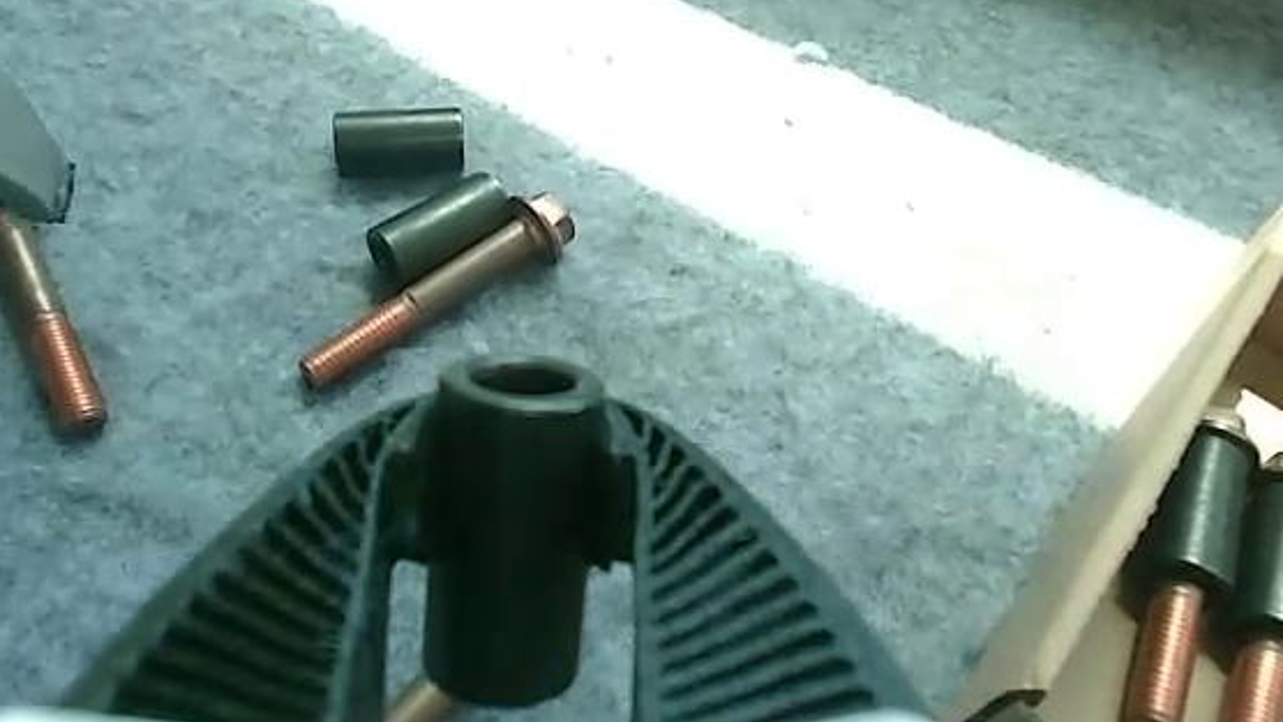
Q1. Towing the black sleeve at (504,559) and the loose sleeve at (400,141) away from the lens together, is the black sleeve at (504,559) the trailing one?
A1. yes

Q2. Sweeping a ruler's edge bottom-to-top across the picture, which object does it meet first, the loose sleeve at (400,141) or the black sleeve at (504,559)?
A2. the black sleeve

